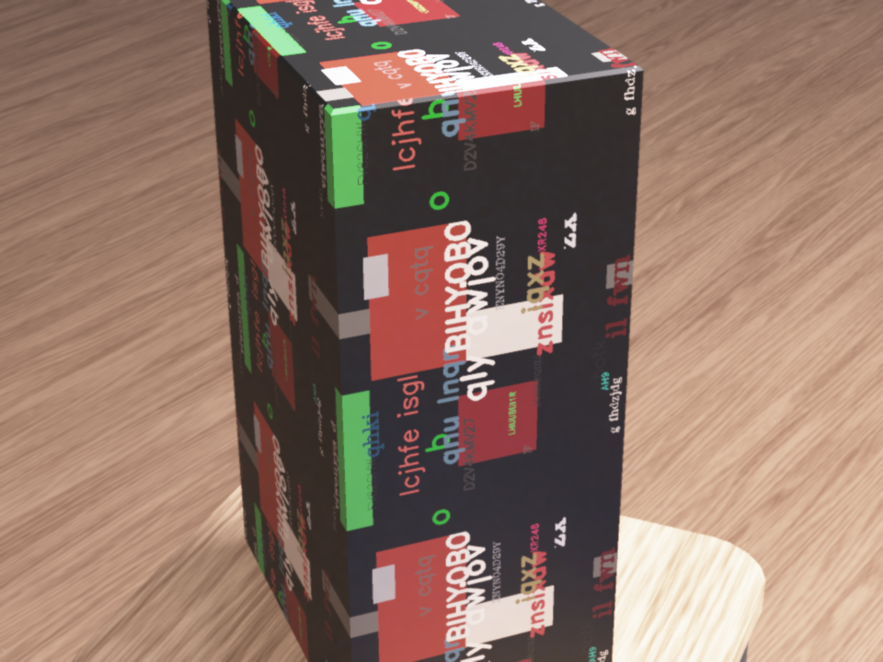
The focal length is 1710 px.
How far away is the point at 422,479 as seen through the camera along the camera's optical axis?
36.6 cm

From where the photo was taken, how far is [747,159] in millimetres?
1295

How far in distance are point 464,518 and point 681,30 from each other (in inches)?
49.27

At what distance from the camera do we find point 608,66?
0.341 meters

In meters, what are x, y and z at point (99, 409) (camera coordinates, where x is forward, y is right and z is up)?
(0.973, -0.194, -0.045)

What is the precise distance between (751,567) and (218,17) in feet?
0.662

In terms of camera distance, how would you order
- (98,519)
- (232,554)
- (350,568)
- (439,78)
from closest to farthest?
1. (439,78)
2. (350,568)
3. (232,554)
4. (98,519)

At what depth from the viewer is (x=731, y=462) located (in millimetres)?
921

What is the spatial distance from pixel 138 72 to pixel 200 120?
0.135 meters

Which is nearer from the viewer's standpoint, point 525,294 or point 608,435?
point 525,294

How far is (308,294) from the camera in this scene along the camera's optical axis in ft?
1.177

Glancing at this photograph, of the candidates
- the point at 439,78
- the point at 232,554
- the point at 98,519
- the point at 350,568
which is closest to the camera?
the point at 439,78

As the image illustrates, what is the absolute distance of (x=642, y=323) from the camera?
1.062 meters

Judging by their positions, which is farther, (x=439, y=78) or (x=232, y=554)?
(x=232, y=554)

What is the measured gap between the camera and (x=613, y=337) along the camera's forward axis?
1.208ft

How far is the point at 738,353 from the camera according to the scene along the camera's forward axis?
40.43 inches

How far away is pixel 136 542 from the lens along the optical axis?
0.857m

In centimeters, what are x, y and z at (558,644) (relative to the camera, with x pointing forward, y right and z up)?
(40.2, 2.8, -7.4)

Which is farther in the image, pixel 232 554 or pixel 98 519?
pixel 98 519

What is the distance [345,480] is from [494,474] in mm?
35

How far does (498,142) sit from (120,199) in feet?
3.057

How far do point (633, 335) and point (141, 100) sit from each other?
1.808 feet

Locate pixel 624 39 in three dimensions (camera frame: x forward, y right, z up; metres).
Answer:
(1.544, 0.165, 0.263)
